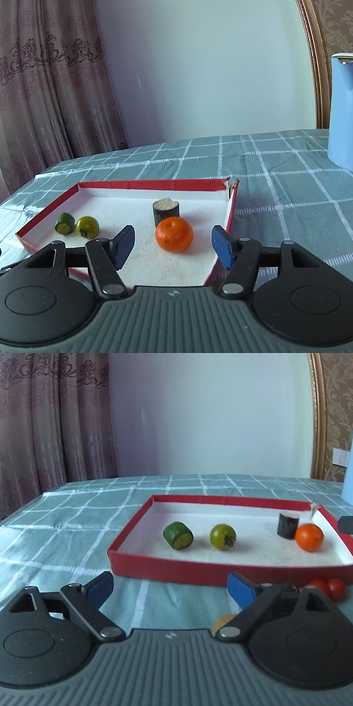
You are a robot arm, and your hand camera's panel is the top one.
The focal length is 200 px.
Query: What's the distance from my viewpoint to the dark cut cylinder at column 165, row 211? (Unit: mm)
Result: approx. 255 mm
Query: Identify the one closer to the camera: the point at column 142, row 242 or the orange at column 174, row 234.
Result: the orange at column 174, row 234
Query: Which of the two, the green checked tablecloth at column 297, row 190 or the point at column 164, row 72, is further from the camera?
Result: the point at column 164, row 72
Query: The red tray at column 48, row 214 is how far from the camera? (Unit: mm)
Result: approx. 327 mm
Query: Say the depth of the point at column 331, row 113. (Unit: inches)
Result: approx. 13.1 in
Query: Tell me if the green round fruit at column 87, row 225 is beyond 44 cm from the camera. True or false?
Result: false
